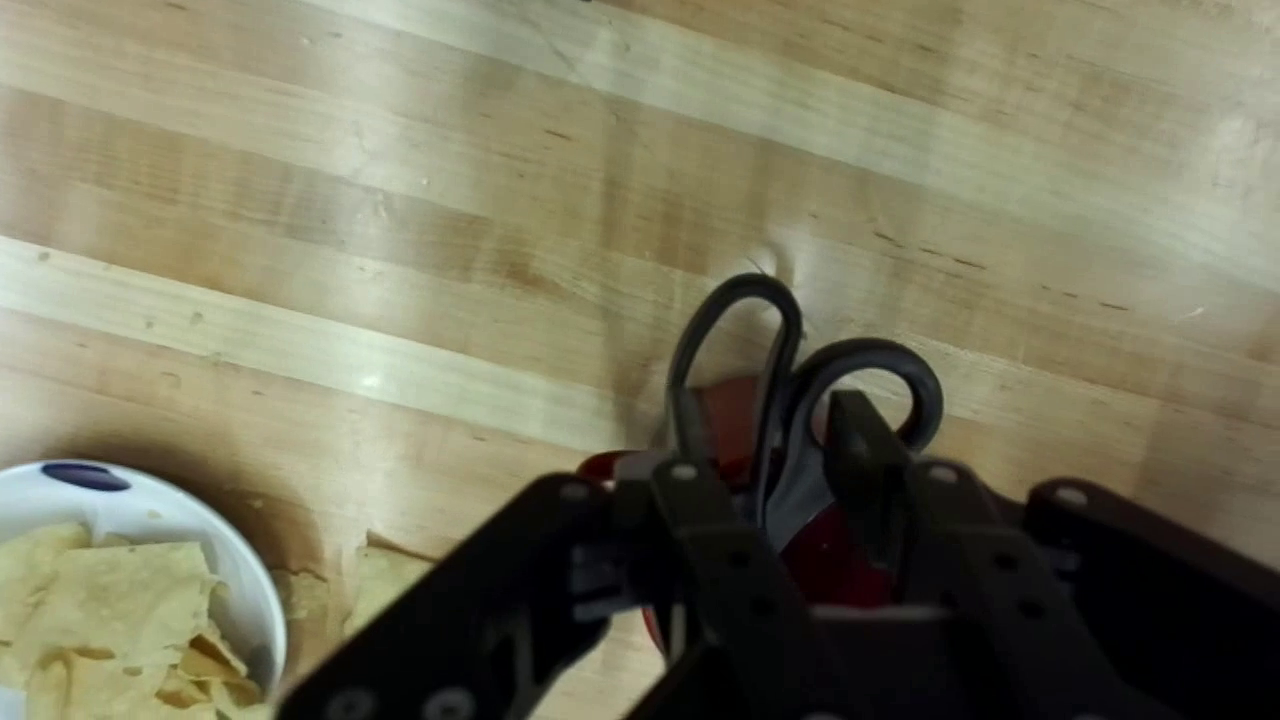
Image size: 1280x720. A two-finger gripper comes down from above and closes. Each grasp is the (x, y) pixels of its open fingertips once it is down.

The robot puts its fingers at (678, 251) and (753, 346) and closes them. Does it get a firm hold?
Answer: Yes

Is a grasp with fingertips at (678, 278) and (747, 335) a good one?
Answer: Yes

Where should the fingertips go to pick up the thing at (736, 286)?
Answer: [[691, 264], [742, 343]]

